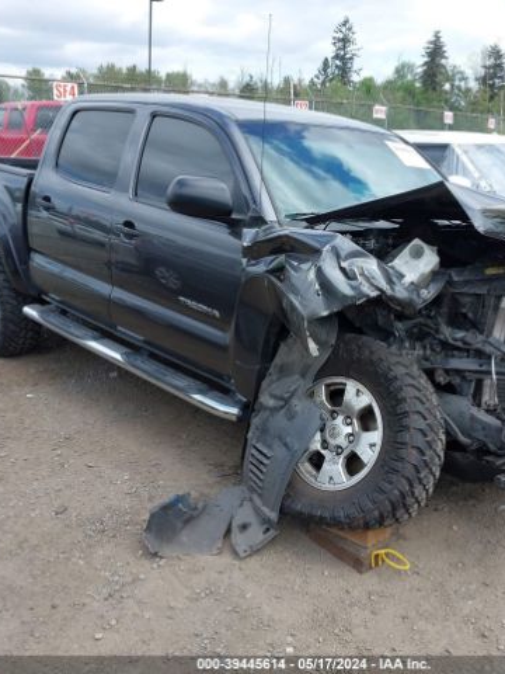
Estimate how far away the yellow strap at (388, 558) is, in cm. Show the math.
Endpoints: (370, 559), (410, 563)
Actual span ≈ 18.0 cm
Span in pixels = √((410 − 370)² + (563 − 559)²) = 40 px
Focal length ≈ 740 px
Depth = focal length × actual span ÷ span in pixels = 740 × 18.0 ÷ 40 = 333.0 cm
